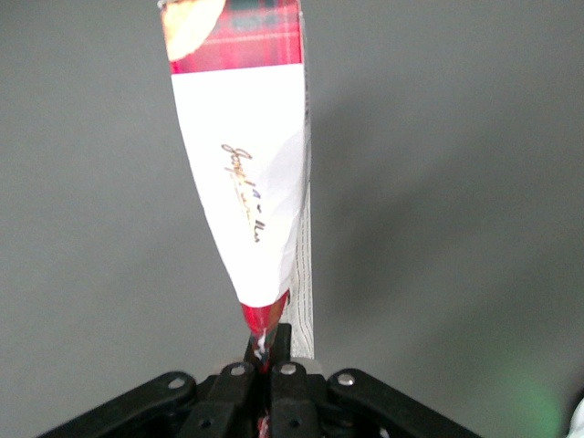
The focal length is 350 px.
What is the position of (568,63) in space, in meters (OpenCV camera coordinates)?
(0.284, -0.167, 0.367)

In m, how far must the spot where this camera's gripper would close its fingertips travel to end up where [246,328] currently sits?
0.275

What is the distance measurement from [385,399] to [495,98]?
378 mm

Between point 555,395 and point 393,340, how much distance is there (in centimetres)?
24.2

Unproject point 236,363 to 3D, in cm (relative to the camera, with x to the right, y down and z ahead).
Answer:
(-1.9, 4.7, 11.9)

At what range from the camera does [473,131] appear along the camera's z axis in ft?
1.246

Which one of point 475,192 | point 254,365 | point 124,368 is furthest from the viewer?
point 124,368

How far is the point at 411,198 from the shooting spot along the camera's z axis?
395 mm

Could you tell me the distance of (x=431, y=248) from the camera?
411 millimetres

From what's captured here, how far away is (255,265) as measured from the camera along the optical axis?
0.355ft

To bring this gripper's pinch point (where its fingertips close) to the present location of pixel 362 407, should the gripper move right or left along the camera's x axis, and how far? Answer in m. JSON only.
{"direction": "right", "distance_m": 0.031}

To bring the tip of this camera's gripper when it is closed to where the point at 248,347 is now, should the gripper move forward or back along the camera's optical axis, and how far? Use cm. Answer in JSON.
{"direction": "back", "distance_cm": 2.8}

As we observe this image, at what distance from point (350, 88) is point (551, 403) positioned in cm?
49.1

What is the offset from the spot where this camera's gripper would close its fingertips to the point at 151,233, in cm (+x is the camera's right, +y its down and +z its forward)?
(-14.6, -4.2, 22.8)

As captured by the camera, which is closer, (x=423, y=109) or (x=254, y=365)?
(x=254, y=365)

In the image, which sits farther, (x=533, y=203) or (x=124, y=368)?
(x=124, y=368)

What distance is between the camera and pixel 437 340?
1.452 ft

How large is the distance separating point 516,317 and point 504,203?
5.90 inches

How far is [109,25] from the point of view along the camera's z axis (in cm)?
33.9

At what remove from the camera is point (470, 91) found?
369mm

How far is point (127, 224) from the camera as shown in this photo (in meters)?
0.388

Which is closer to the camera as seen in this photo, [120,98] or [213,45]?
[213,45]

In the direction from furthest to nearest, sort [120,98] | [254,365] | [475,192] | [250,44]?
[475,192]
[120,98]
[254,365]
[250,44]

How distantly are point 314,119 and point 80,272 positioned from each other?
0.312m

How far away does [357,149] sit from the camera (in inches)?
14.92

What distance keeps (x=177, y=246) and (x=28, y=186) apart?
0.544 ft

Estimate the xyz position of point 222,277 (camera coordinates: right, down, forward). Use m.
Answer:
(-0.083, 0.062, 0.408)
